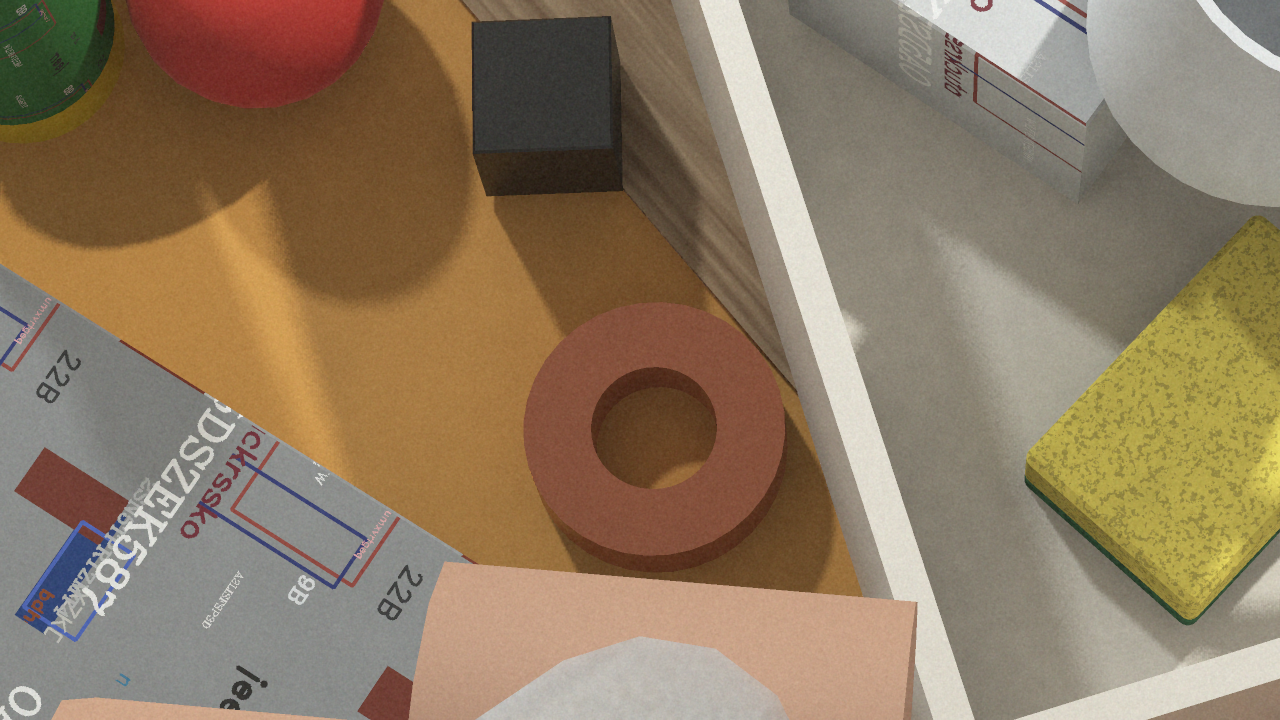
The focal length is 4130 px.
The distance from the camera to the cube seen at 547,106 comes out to 1051 millimetres.
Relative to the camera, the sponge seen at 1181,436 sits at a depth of 1027 millimetres.
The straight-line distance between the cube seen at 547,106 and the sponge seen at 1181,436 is 180 millimetres.
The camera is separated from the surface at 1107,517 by 1022 millimetres.
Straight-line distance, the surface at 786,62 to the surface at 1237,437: 159 millimetres.
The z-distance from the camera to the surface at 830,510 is 1056 millimetres.
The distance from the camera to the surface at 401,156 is 1090 millimetres.
